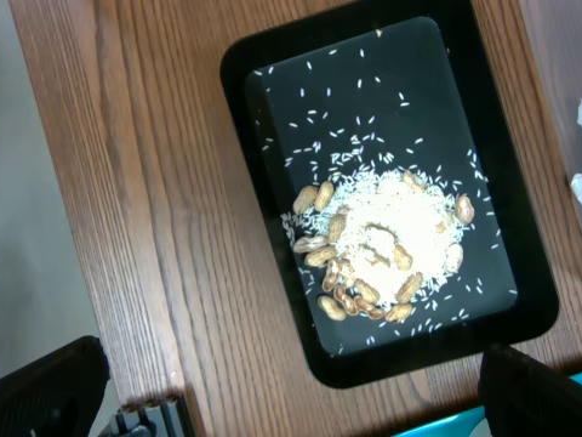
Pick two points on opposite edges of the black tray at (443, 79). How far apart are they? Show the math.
Physical span ≈ 19.1 cm
Edge pixels: (265, 223), (513, 149)
Apparent span = √((513 - 265)² + (223 - 149)²) = 259 px
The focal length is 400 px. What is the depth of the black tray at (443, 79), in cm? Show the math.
Depth = focal length × physical span / apparent span = 400 × 19.1 / 259 = 29.5 cm
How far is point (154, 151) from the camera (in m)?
0.336
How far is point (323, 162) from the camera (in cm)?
32.3
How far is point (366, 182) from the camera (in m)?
0.319
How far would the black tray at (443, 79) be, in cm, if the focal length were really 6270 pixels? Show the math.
Depth = focal length × physical span / apparent span = 6270 × 19.1 / 259 = 462.4 cm
